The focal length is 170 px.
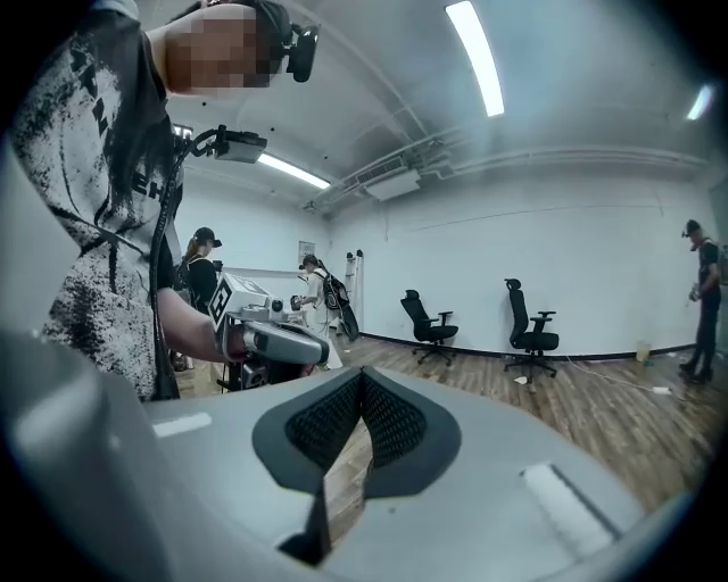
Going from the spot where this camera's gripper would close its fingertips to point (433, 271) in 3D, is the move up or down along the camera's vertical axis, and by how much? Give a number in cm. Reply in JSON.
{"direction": "up", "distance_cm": 26.2}

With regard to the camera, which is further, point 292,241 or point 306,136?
point 292,241

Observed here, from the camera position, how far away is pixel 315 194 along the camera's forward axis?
337.0 cm

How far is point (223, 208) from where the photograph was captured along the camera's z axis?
2547 mm

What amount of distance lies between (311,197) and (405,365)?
3.81 m

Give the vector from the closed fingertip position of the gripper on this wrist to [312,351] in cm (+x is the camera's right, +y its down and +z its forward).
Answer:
(-4.4, 1.5, 5.3)

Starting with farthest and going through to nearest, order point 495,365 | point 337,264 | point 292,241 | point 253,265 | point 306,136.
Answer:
point 337,264, point 292,241, point 253,265, point 306,136, point 495,365

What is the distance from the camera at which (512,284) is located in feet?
5.88

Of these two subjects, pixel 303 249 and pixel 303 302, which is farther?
pixel 303 249

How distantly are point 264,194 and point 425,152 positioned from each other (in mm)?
3266

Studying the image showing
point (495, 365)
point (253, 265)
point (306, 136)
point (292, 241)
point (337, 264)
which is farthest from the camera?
point (337, 264)

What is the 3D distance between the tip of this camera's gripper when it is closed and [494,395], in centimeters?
204.8

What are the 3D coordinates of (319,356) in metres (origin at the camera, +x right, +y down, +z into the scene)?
(-0.044, 0.072, 0.159)

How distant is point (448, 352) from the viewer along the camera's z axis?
2.52m

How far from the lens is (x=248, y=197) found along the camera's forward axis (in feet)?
9.52

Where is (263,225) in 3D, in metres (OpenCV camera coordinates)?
(-2.097, -1.211, 3.202)

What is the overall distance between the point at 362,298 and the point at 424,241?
1.81m

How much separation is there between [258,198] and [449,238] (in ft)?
12.54

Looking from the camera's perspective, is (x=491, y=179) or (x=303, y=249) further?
(x=303, y=249)

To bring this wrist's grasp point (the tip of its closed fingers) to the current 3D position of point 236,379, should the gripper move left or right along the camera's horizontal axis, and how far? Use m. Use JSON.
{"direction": "left", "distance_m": 0.165}

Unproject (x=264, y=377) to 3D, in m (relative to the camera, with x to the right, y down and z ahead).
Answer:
(-0.135, 0.130, 0.197)

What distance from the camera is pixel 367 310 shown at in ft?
12.20

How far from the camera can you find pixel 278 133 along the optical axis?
1.98m

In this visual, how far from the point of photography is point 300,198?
135.45 inches

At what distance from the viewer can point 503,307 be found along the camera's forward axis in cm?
209.2

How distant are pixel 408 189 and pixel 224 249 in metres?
3.58

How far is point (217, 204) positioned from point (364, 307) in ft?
11.99
